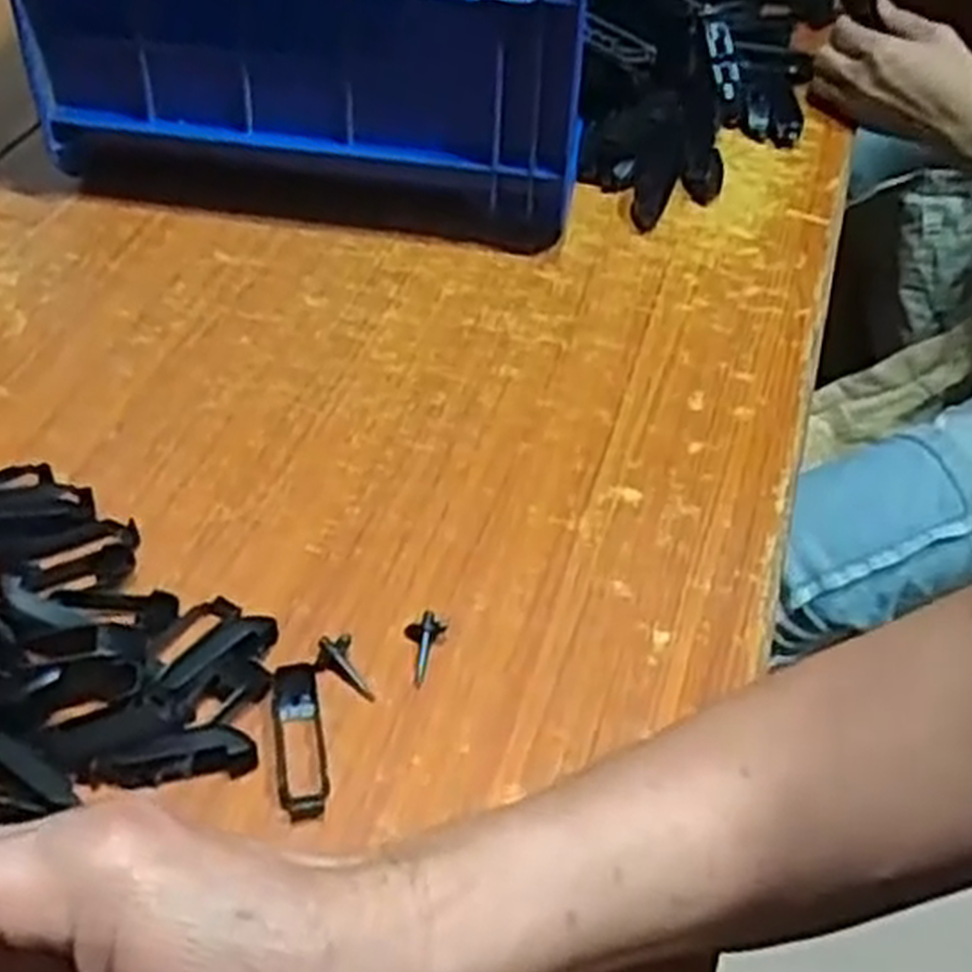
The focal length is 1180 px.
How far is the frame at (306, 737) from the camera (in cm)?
43.2
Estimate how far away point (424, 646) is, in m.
0.461
